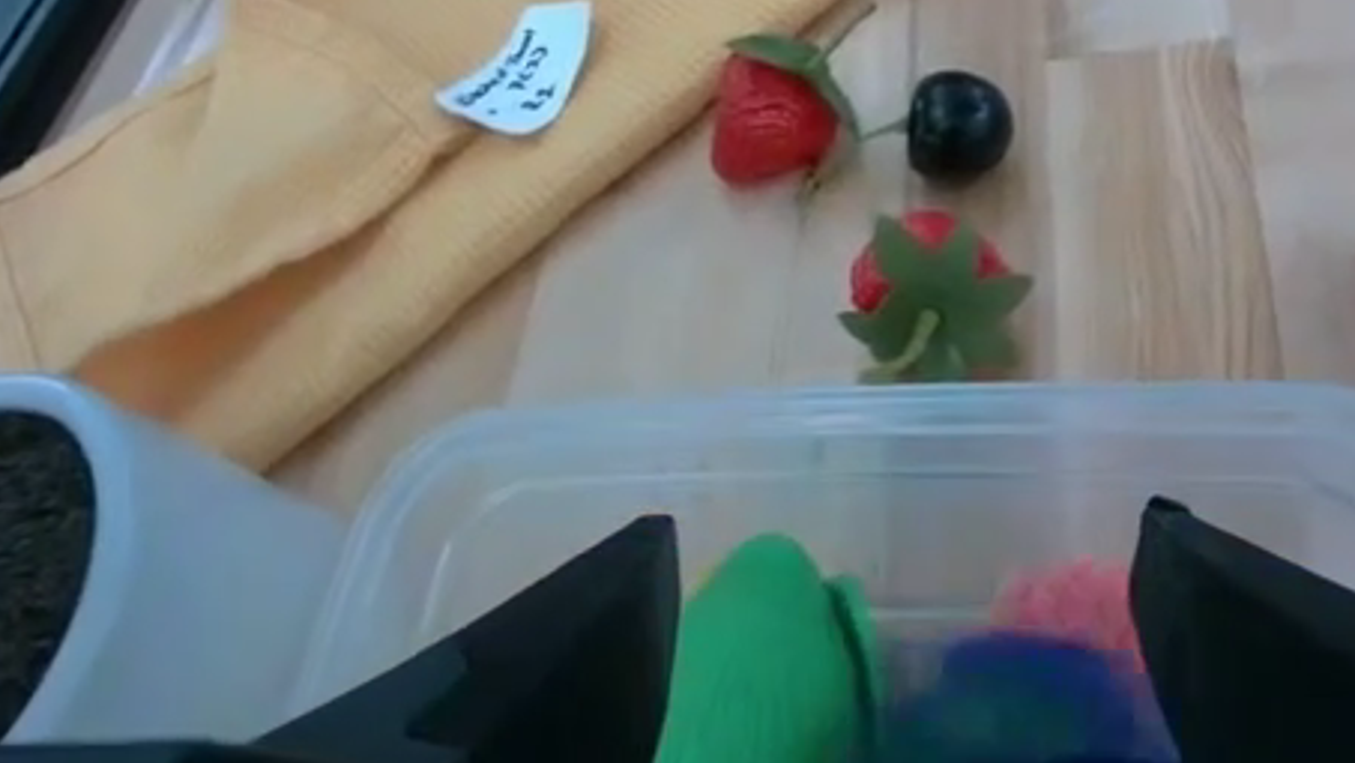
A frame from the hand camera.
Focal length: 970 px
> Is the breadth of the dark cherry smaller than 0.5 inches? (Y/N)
N
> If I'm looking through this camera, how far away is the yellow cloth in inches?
11.0 inches
